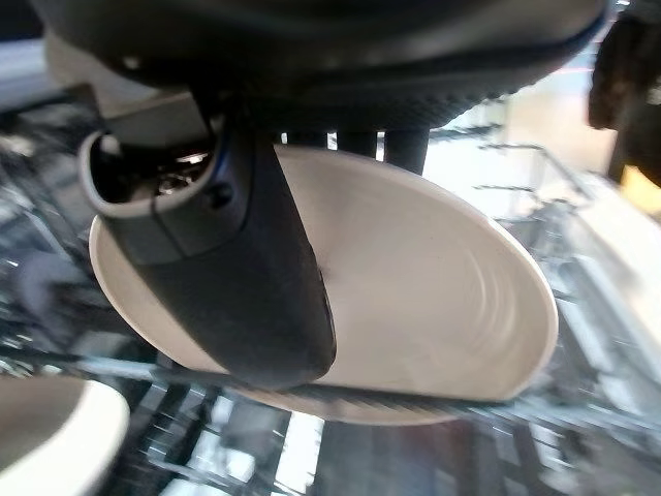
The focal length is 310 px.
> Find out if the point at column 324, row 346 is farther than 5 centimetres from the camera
yes
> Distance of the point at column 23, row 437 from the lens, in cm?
15.8 centimetres
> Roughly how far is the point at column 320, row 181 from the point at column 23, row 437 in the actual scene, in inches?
8.1 inches
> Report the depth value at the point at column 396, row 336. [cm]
16.6 centimetres
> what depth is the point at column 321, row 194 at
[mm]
94 millimetres
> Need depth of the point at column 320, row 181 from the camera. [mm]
89 millimetres
